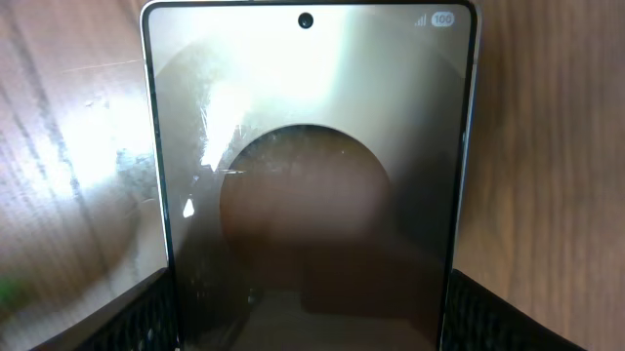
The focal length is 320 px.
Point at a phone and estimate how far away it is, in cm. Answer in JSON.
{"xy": [311, 93], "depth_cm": 7.9}
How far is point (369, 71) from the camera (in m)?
0.078
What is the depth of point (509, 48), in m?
0.202
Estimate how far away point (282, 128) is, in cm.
8.1
